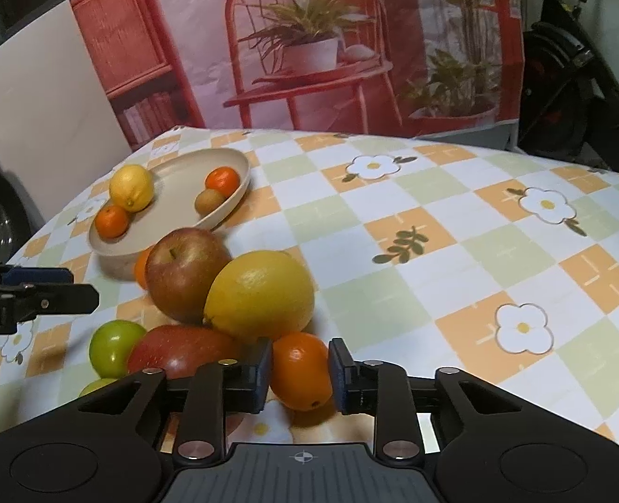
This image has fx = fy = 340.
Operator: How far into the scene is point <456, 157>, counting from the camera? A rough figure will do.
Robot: 14 inches
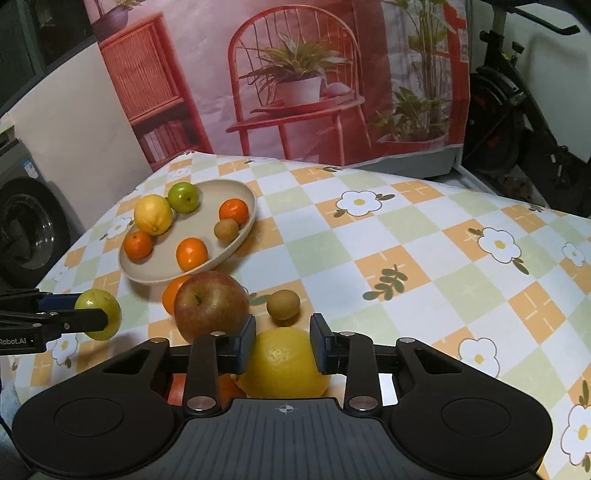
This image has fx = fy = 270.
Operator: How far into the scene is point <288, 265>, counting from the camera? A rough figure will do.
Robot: 11 inches
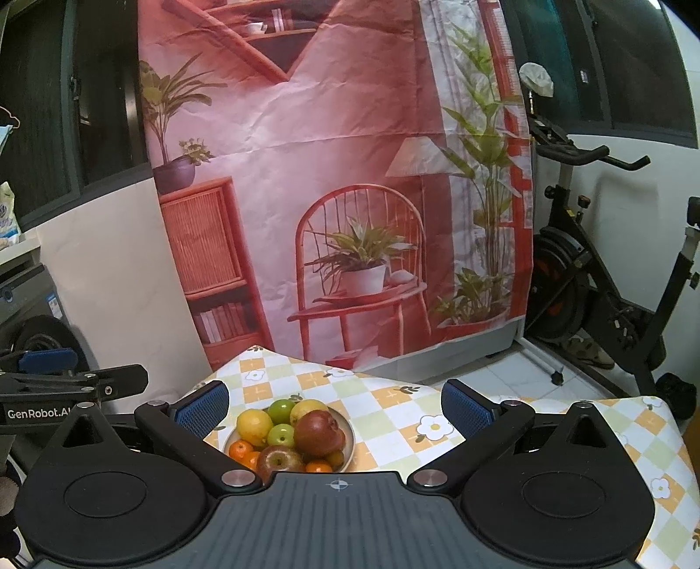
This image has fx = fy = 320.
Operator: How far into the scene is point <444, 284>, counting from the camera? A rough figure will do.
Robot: 43 inches
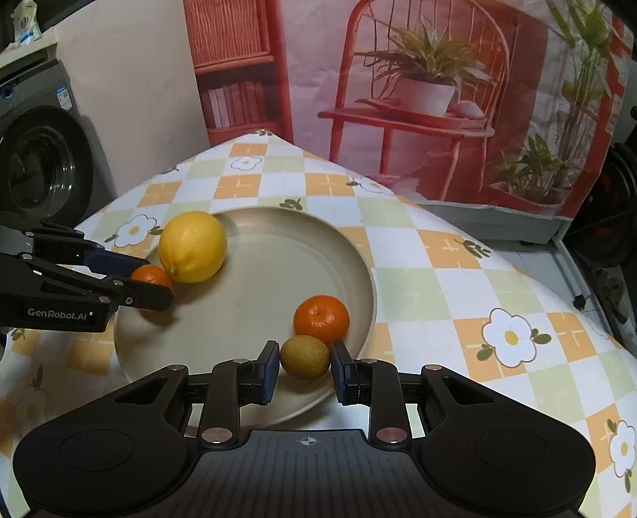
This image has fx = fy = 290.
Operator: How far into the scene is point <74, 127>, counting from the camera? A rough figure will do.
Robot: 29 inches
